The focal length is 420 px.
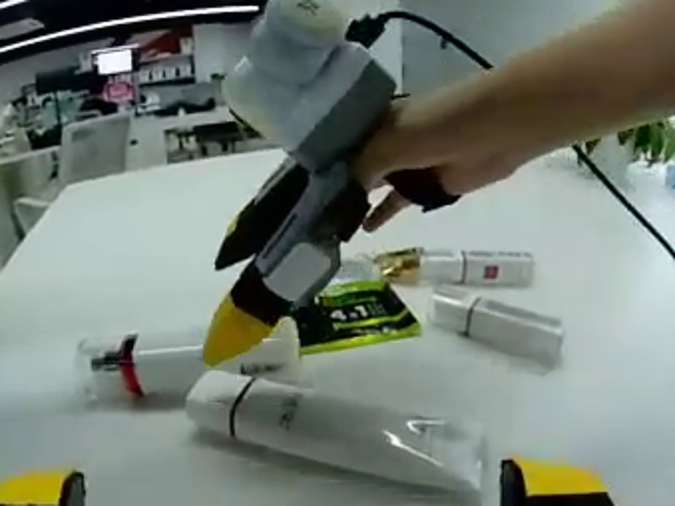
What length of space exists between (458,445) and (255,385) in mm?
133

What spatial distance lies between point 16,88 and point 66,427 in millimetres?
6483

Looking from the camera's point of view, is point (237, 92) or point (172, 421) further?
point (172, 421)

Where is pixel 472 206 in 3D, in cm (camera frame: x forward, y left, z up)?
(68.1, -22.8, 7.9)

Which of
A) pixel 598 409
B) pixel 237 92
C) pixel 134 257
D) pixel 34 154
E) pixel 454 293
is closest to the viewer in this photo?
pixel 237 92

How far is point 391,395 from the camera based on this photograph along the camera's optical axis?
28.5 cm

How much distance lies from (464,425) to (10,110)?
580.3 centimetres

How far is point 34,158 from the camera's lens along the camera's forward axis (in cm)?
212.1

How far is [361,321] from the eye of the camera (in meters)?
0.368

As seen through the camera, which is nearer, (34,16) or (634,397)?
(634,397)

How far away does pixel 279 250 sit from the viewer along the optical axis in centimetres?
20.3

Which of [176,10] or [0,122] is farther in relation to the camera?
[176,10]

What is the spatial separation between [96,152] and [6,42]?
499.1 cm

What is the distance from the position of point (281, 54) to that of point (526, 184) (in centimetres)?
78.7

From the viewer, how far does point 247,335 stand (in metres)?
0.214

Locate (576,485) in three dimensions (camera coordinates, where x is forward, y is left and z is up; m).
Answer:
(0.079, -0.060, -0.054)

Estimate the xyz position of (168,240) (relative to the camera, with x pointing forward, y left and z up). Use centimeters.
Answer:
(56.4, 23.9, 2.0)

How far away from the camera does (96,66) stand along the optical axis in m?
4.441

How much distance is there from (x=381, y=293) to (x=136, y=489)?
28.1cm

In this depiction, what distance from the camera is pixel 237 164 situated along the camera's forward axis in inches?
40.06

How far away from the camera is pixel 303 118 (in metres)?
0.188

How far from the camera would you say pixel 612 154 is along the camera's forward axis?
0.899 meters

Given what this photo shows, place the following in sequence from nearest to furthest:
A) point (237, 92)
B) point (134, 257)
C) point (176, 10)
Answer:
point (237, 92) → point (134, 257) → point (176, 10)
